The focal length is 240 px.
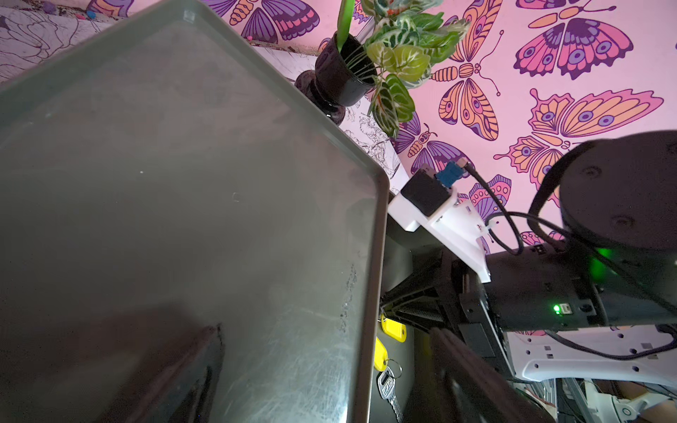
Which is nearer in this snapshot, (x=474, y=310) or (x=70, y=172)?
(x=70, y=172)

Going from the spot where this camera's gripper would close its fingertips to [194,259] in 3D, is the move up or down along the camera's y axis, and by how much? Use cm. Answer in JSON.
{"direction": "up", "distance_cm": 2.8}

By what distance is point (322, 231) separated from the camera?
16.0 cm

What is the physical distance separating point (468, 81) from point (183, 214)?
72.7cm

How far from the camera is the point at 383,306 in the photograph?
0.776 feet

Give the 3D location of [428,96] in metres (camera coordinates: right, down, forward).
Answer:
(0.291, -0.299, 0.680)

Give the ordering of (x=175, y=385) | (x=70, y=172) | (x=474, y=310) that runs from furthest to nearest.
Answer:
(x=474, y=310) > (x=70, y=172) > (x=175, y=385)

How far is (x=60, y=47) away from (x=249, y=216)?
364 mm

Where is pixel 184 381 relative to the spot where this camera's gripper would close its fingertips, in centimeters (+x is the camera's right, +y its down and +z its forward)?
(-4.2, -0.3, -2.6)

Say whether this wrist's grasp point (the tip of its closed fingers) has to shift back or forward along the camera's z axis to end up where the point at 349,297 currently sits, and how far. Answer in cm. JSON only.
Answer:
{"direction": "forward", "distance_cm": 6.1}

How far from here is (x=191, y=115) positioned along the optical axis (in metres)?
0.131

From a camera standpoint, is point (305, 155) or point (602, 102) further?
point (602, 102)

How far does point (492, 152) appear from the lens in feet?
2.046

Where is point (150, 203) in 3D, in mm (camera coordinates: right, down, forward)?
(-78, -2, 105)

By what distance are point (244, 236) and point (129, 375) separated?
6.5cm

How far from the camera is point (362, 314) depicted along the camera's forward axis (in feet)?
0.519

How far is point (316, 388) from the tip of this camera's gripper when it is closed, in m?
0.048

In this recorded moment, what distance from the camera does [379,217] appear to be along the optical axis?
20.1cm

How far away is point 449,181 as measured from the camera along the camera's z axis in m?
0.179

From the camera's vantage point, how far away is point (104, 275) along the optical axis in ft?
0.290

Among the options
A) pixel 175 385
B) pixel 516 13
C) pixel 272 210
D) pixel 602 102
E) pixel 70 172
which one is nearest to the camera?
pixel 175 385

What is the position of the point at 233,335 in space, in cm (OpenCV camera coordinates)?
(-4.3, 5.5, 10.9)

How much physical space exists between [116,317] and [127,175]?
0.179ft

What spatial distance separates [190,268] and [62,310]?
0.039 metres

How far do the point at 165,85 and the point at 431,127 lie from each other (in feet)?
2.346

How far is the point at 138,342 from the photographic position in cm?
8.7

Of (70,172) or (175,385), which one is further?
(70,172)
